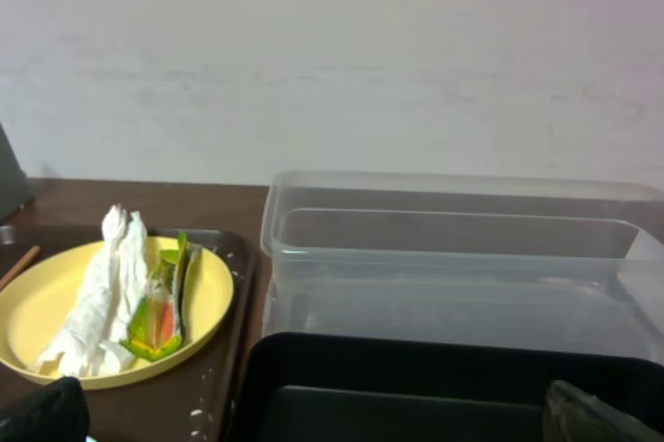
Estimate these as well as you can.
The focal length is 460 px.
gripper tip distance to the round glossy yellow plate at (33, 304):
35.9 cm
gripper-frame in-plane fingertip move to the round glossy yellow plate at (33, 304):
22.7 cm left; 12.3 cm down
